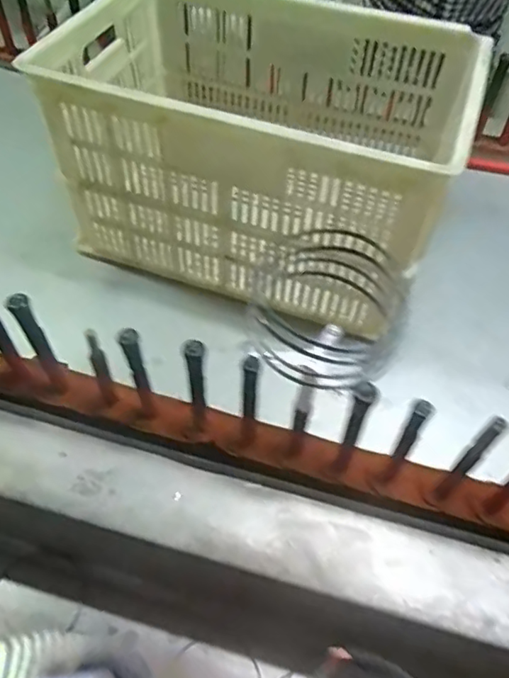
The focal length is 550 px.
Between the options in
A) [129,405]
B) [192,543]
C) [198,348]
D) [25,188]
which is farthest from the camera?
[25,188]

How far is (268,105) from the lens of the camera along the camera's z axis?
0.861m

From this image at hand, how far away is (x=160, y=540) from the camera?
56.2 centimetres

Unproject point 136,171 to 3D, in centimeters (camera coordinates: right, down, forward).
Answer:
(-13.9, -19.7, 64.5)

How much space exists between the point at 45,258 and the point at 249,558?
1.856 feet

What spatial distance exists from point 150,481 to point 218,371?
17.6 cm

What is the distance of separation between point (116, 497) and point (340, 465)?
237mm

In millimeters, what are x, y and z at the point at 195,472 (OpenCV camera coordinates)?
(-63, 143, 593)

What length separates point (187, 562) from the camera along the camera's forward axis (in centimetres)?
73.1

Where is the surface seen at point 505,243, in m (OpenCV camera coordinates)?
(0.365, -0.139, 0.796)

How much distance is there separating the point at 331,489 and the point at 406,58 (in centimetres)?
56.9

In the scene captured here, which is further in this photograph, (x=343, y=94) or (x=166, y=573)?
(x=343, y=94)

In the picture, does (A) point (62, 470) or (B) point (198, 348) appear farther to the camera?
(A) point (62, 470)

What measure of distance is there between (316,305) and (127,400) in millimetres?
264

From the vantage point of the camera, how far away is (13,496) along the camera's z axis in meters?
0.585

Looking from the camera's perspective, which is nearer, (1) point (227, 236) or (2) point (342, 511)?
(2) point (342, 511)

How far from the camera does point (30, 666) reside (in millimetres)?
380

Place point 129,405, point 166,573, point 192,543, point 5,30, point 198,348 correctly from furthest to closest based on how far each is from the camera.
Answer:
point 5,30
point 166,573
point 129,405
point 192,543
point 198,348

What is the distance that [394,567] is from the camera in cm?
54.7

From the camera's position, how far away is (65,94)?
58.7 centimetres

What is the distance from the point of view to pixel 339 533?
0.565 meters

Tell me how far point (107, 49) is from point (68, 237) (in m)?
0.268

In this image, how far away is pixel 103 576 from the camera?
719mm
